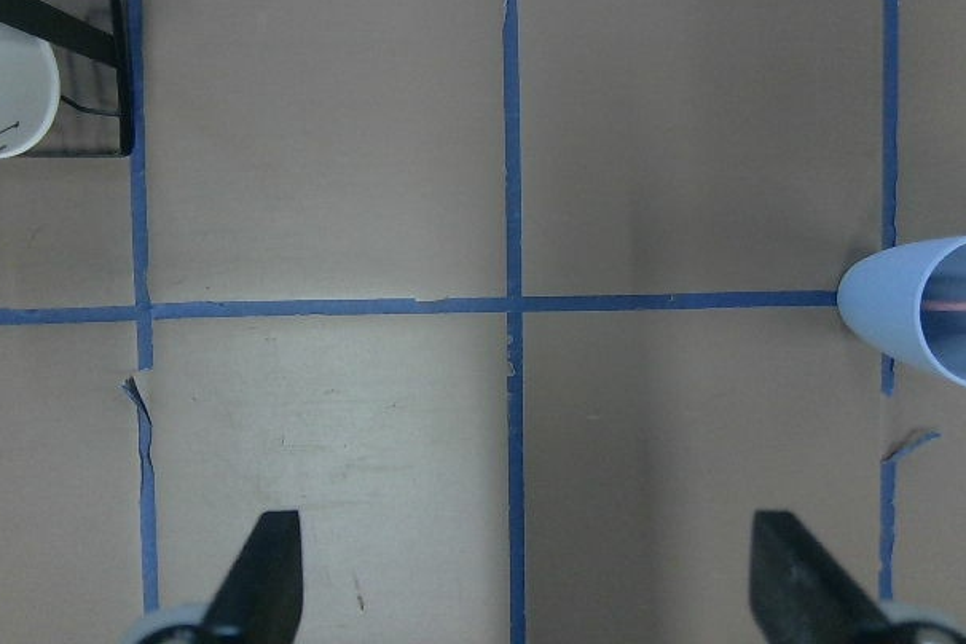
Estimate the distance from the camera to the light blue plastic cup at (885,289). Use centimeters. 40.7
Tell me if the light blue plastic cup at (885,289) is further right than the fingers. yes
